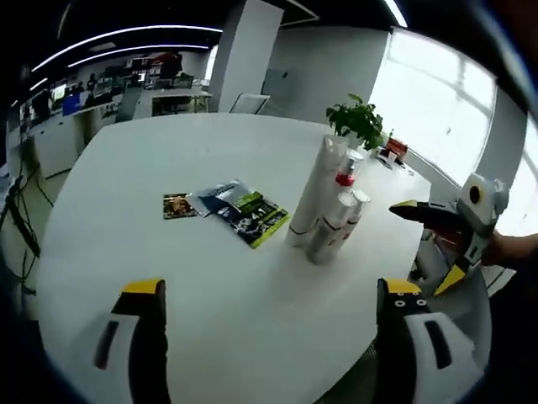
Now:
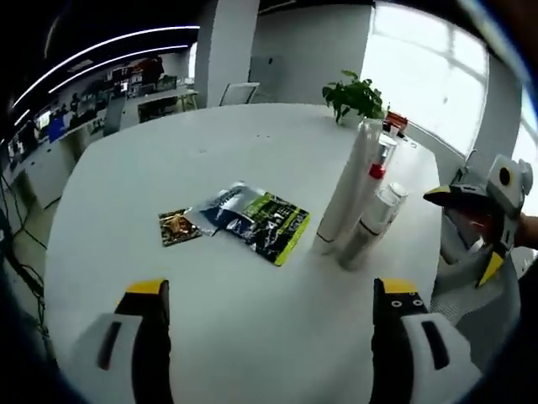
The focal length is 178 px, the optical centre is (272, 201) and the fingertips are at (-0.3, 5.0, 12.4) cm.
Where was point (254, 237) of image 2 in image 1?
[239, 224]
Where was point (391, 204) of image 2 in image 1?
[348, 205]
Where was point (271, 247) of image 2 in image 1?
[251, 233]
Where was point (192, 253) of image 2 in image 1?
[187, 228]
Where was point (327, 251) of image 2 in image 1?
[297, 243]
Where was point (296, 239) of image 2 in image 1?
[273, 230]
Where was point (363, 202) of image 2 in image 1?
[327, 202]
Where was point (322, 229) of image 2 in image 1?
[293, 222]
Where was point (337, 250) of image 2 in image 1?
[305, 243]
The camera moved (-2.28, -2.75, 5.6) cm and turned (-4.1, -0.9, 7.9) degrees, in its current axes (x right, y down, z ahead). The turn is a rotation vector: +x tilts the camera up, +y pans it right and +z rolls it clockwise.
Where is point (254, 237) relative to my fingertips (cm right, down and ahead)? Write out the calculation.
Match in image 1: (239, 224)
Lens distortion: small
Corrected for the turn = (239, 224) rotated by (4.1, 0.9, -7.9) degrees = (245, 215)
Shift in y = 215 - 237 = -22 px
Pixels from centre = 215 - 201 = 14 px
Depth = (focal length · move down - pixels from centre · move ahead) / shift = (178 · (-2.75) - 14 · 5.6) / (-22) = (-489.5 - 78.4) / (-22) = -567.9 / (-22) = 25.8 cm
Right of the camera = (x - centre x) · depth / focal length = (254 - 272) · 25.8 / 178 = -2.6 cm
Down from the camera = (y - centre y) · depth / focal length = (237 - 201) · 25.8 / 178 = 5.2 cm
Offset = (right, down, depth) - fingertips = (-2.6, 5.2, 25.8) - (-0.3, 5.0, 12.4) = (-2.3, 0.2, 13.4) cm
Between the fingers? no
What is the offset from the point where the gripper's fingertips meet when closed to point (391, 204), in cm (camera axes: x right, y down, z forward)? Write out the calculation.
Match in image 1: (348, 205)
Lens distortion: too large to triangulate
Estimated depth ≈ 15.3 cm
Right of the camera ≈ 12.2 cm
Down from the camera ≈ 0.3 cm
Offset = (right, down, depth) - fingertips = (12.2, 0.3, 15.3) - (-0.3, 5.0, 12.4) = (12.5, -4.7, 2.9) cm
Between the fingers? no
